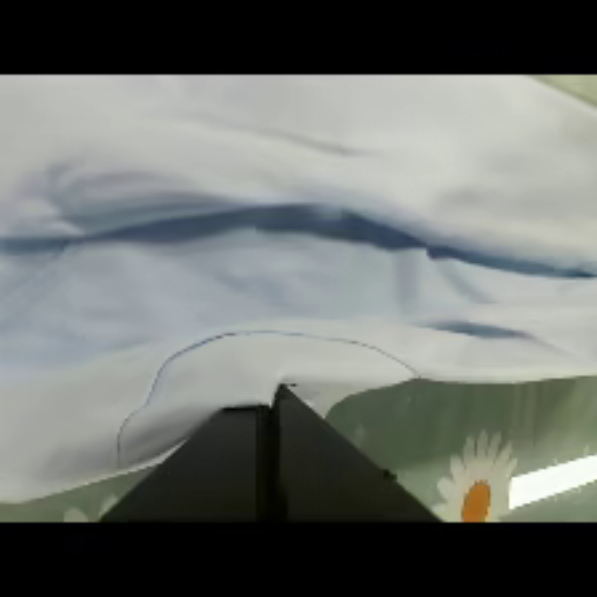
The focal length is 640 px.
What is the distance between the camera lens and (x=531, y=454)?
21.52 inches

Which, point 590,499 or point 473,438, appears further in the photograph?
point 590,499

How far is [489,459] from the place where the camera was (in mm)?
507

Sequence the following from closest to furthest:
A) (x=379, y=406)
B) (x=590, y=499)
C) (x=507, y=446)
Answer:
(x=379, y=406) → (x=507, y=446) → (x=590, y=499)

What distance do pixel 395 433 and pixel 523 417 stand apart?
0.16 metres

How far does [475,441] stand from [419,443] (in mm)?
68

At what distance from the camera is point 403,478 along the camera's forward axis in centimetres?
44.2

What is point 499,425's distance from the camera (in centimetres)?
51.1

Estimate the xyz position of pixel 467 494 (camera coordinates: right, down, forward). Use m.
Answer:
(0.146, 0.143, 0.493)

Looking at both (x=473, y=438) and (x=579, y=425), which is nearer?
(x=473, y=438)

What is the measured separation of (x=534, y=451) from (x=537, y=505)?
5.1 centimetres

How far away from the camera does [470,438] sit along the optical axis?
1.599 ft

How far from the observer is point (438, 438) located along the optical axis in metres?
0.46

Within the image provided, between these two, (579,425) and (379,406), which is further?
(579,425)

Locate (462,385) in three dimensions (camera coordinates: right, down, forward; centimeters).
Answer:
(13.6, 5.6, 47.4)

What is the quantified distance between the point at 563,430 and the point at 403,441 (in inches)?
8.75

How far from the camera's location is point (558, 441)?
1.884ft

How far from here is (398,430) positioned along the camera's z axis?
43.4 cm

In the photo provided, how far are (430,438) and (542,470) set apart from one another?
17.0 cm

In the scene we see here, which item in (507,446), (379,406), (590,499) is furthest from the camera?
(590,499)

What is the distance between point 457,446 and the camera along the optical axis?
47.7 cm

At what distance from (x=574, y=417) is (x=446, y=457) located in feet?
0.62

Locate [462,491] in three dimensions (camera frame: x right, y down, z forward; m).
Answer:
(0.140, 0.139, 0.488)
